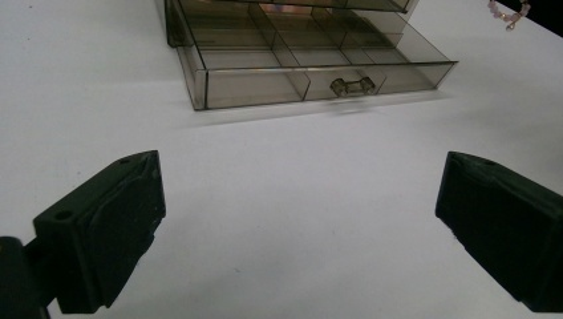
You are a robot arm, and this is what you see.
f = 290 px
Compute the norm of the vector from pixel [312, 109] to pixel [170, 71]. (Unit: cm) Answer in JSON.
=> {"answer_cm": 10.5}
For this image, determine the depth of pixel [170, 71]. (Unit: cm) Answer in JSON.
=> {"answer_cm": 20.3}
Judging from the image, how far is pixel [549, 136] from pixel [183, 52] (cm)? Answer in JSON.
=> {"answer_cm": 33.0}
